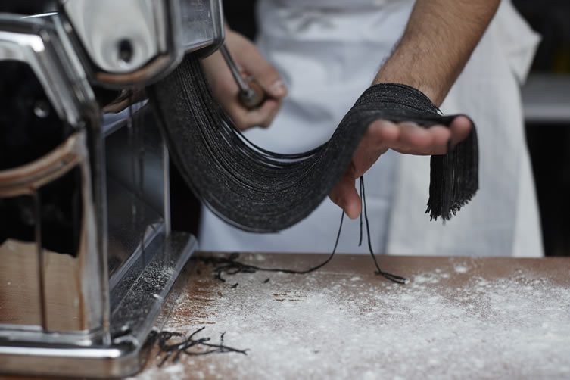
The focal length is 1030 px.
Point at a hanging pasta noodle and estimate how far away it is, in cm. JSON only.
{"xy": [295, 175], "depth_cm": 95.2}
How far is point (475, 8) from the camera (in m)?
1.093
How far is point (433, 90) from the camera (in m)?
1.025
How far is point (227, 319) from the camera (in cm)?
90.0
